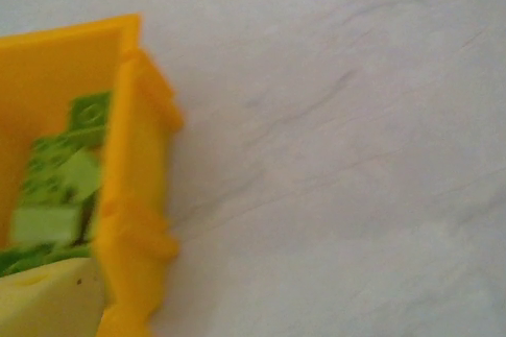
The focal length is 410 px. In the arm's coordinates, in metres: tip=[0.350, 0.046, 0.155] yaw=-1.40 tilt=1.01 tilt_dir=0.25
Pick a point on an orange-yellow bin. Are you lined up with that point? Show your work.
Orange-yellow bin: at (27, 77)
Going straight down, the gripper lands at: (340, 332)
Gap right in the image ≈ -0.192 m
Gap up in the image ≈ 0.146 m
Image right, in the arm's axes = (cos(yaw), sin(yaw)) = (cos(-1.40), sin(-1.40)) = (0.170, -0.985)
Image up, in the arm's axes = (-sin(yaw), cos(yaw)) = (0.985, 0.170)
Move = gap right * image right + gap up * image up = -0.192 * (0.170, -0.985) + 0.146 * (0.985, 0.170) = (0.111, 0.214) m
New position = tip + move = (0.350, 0.046) + (0.111, 0.214) = (0.461, 0.260) m
Distance to move = sqrt(0.111^2 + 0.214^2) = 0.241 m
Lined up (within 0.02 m)? 0.241 >= 0.02, so no
